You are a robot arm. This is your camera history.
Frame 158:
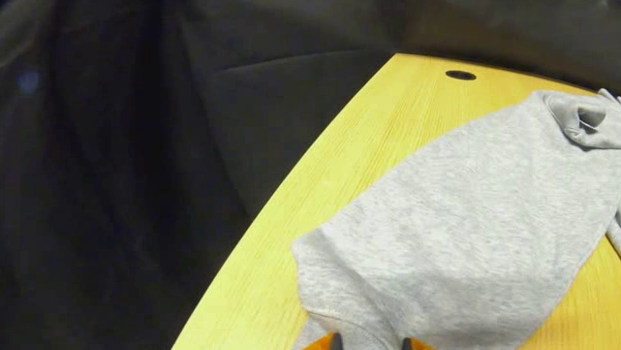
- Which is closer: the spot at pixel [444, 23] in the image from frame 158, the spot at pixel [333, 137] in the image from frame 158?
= spot at pixel [333, 137] in the image from frame 158
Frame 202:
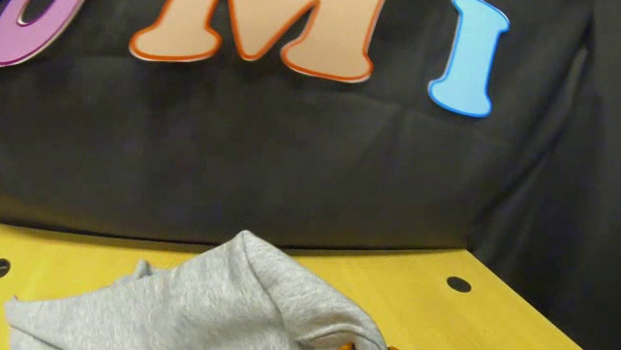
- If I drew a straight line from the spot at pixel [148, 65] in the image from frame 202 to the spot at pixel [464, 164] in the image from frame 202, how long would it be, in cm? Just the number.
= 58.2
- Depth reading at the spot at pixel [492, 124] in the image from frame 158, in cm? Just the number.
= 29.8
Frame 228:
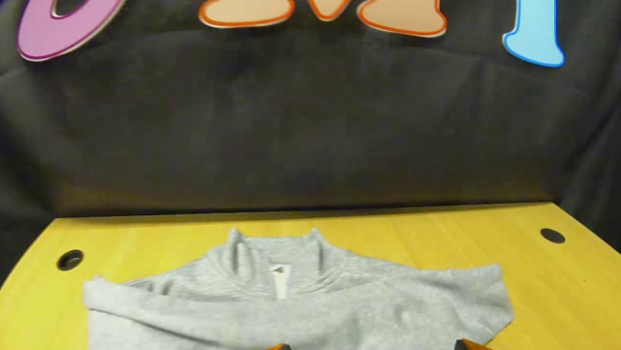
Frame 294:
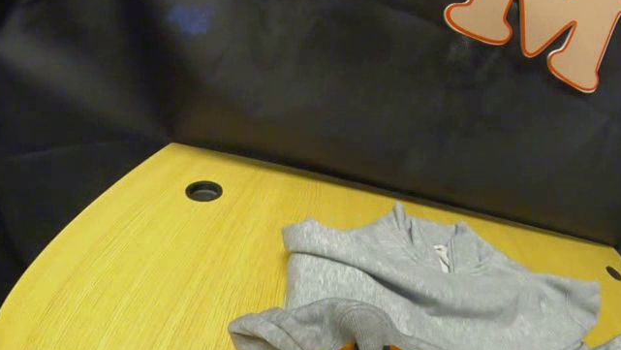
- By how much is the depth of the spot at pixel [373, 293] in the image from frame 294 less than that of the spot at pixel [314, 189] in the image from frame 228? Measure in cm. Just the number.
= 23.6
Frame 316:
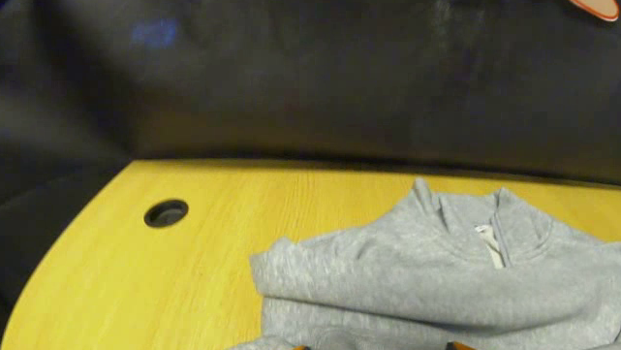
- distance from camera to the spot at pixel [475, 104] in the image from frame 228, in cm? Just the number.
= 44.8
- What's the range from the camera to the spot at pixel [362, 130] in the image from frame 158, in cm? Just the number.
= 34.5
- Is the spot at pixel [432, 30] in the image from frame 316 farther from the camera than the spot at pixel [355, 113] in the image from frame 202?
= No.
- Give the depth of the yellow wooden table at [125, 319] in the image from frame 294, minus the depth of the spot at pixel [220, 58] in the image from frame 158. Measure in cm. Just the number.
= -35.3
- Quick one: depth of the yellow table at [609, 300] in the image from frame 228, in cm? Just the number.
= 26.1
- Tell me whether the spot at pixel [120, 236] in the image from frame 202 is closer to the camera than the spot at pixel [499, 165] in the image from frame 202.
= Yes.
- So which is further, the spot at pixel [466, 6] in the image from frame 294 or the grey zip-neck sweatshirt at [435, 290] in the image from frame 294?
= spot at pixel [466, 6] in the image from frame 294
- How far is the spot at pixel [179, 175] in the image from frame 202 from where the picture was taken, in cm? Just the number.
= 43.6
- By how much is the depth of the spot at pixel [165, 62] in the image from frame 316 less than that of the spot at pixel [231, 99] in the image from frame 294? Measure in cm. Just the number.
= 14.3
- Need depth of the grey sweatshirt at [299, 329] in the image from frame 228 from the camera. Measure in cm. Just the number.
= 23.5
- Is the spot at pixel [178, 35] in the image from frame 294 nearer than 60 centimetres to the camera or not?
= Yes.
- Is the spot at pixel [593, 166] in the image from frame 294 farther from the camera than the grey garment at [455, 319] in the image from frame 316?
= Yes.
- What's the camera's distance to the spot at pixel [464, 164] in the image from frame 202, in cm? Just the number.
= 55.7
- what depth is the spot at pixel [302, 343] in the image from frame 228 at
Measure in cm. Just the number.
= 22.5
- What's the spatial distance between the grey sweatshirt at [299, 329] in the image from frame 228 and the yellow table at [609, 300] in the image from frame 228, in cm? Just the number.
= 46.0
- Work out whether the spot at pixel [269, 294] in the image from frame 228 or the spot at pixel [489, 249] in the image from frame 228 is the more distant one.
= spot at pixel [489, 249] in the image from frame 228
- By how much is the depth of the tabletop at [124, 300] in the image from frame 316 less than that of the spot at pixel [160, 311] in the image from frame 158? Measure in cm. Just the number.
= 35.7
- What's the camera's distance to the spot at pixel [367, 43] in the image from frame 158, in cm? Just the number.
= 58.0
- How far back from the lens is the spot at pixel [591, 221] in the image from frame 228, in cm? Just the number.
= 55.9
